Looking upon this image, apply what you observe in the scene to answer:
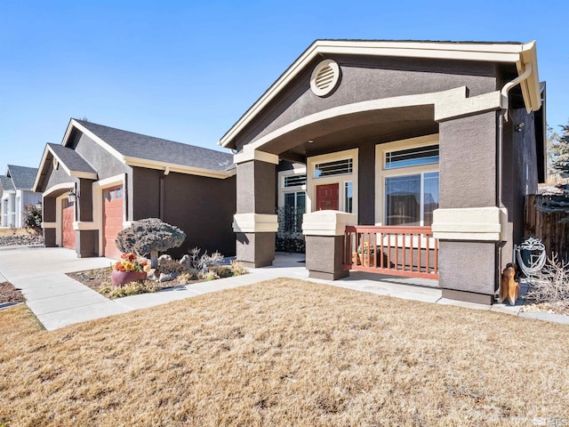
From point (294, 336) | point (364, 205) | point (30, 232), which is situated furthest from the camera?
point (30, 232)

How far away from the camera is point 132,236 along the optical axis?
24.7 feet

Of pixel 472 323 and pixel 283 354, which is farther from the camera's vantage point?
pixel 472 323

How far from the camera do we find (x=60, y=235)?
15852 millimetres

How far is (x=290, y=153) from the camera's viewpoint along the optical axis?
10133mm

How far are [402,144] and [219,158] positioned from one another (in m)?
8.08

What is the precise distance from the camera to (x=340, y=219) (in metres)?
6.55

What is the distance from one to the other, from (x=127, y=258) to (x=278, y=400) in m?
5.39

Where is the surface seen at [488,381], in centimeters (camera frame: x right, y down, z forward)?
(180, 148, 259)

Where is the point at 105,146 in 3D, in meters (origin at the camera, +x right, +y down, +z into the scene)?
(-6.16, -2.31, 10.09)

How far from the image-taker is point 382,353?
10.2 ft

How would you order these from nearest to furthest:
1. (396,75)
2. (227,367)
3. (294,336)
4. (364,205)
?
(227,367), (294,336), (396,75), (364,205)

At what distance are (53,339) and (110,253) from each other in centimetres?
845

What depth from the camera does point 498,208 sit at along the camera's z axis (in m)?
4.55

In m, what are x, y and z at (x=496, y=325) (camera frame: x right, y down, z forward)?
(2.79, 1.47, 3.86)

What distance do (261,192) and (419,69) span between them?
4.83m

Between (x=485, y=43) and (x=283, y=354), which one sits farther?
(x=485, y=43)

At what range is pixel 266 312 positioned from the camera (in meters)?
4.42

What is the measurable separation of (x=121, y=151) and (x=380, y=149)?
8.13m

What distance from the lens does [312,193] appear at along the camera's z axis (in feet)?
34.5

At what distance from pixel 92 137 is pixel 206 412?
11.7 meters

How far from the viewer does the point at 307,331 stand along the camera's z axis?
12.1ft
